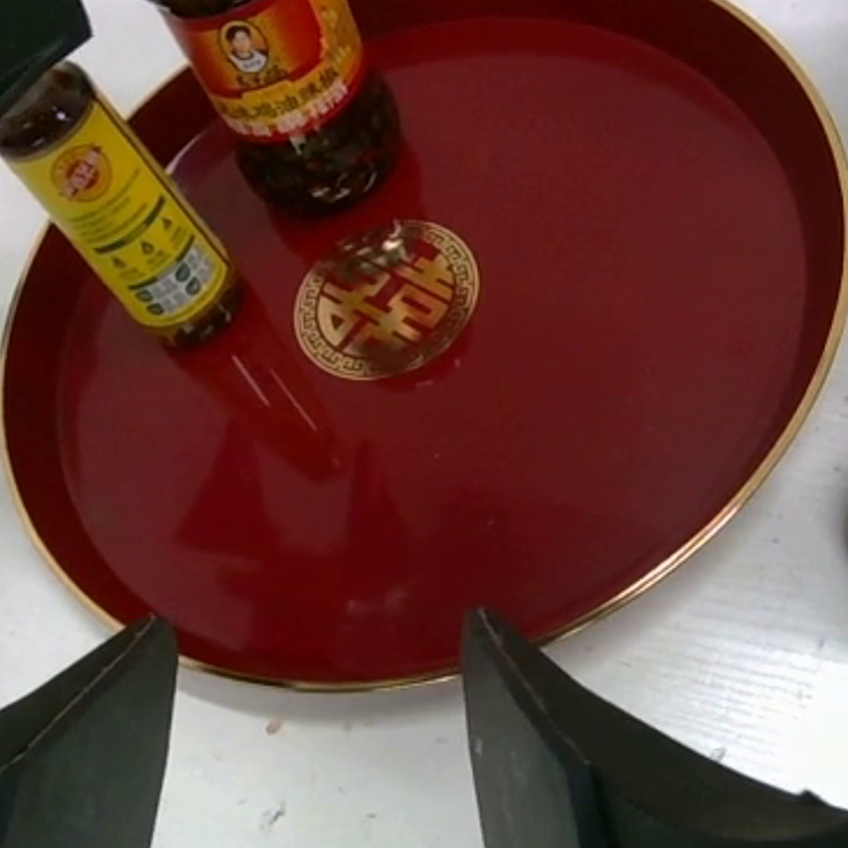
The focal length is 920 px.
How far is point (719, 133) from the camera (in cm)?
31.4
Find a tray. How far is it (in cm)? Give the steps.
Location: (617, 200)
Edge pixels: (37, 543), (821, 104)
Size in pixels = sqrt((821 - 37)^2 + (543 - 104)^2) = 899 px
Real size: about 29.0 cm
Depth = focal length * real size / size in pixels = 920 * 29.0 / 899 = 29.7 cm
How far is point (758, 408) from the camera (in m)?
0.270
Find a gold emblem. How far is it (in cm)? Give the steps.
Location: (385, 304)
Edge pixels: (300, 337), (476, 266)
Size in pixels = sqrt((476 - 300)^2 + (337 - 266)^2) = 190 px
Real size: about 6.9 cm
Depth = focal length * real size / size in pixels = 920 * 6.9 / 190 = 33.4 cm
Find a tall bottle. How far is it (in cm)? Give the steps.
Location: (262, 26)
Edge pixels: (210, 91), (349, 8)
Size in pixels = sqrt((349 - 210)^2 + (91 - 8)^2) = 162 px
Real size: about 5.4 cm
Depth = focal length * real size / size in pixels = 920 * 5.4 / 162 = 30.7 cm
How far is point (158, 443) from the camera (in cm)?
34.1
